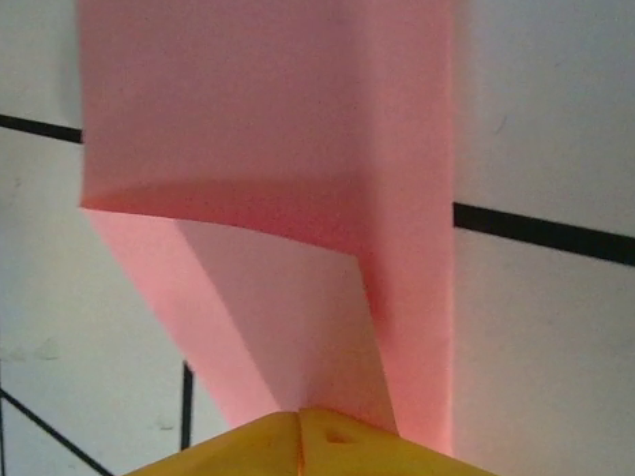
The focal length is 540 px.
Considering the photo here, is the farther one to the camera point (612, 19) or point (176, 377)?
point (176, 377)

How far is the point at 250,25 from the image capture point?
0.104 metres

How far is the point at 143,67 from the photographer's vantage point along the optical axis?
122 mm

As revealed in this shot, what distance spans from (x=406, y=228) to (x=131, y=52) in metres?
0.079

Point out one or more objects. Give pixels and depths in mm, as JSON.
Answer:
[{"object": "paper", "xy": [259, 112], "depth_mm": 106}]

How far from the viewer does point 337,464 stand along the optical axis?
0.232 feet

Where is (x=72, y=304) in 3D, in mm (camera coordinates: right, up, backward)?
(-73, -20, -156)

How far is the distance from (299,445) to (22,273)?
0.438 feet

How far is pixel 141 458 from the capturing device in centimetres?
14.8

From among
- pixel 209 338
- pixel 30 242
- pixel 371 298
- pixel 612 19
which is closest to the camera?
pixel 612 19

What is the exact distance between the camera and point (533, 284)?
8.3cm

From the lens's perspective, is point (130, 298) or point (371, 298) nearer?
point (371, 298)

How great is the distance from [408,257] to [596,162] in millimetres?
32

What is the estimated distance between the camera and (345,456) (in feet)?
0.239

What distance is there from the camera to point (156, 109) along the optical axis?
122 mm

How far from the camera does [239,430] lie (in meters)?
0.082

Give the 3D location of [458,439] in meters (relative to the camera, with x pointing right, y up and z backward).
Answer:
(0.024, -0.035, -0.094)

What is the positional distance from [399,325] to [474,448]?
0.078 feet
